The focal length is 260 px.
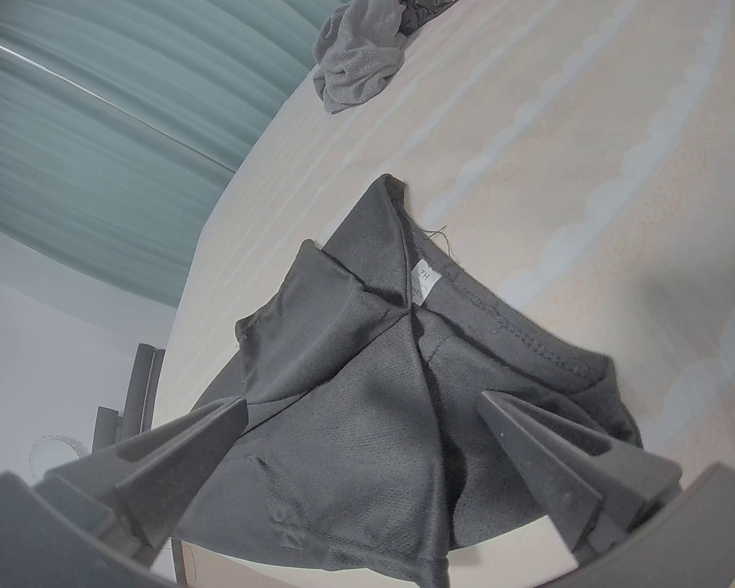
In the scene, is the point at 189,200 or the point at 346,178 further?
the point at 189,200

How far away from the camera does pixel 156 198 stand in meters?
1.345

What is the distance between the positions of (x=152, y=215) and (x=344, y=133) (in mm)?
1921

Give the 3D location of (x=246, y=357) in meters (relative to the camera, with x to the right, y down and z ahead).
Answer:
(-0.118, 0.064, 0.235)

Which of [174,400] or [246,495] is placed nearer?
[246,495]

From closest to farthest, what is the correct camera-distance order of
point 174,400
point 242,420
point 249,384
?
point 242,420 < point 249,384 < point 174,400

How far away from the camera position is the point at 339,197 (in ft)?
0.794

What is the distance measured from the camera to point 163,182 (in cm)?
129.1

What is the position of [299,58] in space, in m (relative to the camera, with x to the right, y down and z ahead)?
(-0.355, -1.261, 1.018)

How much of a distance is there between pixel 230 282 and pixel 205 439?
415mm

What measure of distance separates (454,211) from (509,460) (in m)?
0.127

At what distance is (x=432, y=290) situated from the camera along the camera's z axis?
5.36 inches

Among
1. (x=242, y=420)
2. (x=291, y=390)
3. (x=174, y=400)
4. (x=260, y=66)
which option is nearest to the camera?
(x=242, y=420)

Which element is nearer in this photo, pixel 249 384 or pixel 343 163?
pixel 249 384

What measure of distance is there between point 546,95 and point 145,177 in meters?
2.017

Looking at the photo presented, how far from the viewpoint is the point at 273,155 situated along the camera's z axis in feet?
1.898

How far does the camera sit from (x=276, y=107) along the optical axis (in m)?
1.187

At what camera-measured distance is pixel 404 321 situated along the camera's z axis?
13.0cm

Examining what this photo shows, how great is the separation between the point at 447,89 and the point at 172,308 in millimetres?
2823

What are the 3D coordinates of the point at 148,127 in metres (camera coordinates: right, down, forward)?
(-1.292, -0.956, 1.008)

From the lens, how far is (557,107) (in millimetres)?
106

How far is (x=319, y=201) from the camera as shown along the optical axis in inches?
10.72

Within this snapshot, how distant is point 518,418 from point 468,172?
13.6 centimetres
